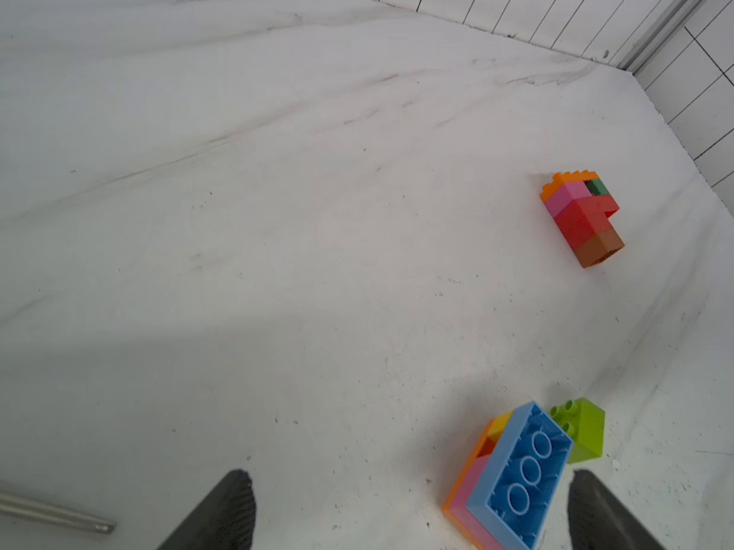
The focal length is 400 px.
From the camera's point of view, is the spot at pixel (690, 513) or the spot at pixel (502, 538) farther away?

The spot at pixel (690, 513)

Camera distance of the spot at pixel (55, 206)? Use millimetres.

239 millimeters

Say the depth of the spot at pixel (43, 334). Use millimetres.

210 millimeters

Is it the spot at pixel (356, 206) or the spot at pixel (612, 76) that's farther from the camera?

The spot at pixel (612, 76)

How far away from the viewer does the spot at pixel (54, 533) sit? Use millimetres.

179 millimeters

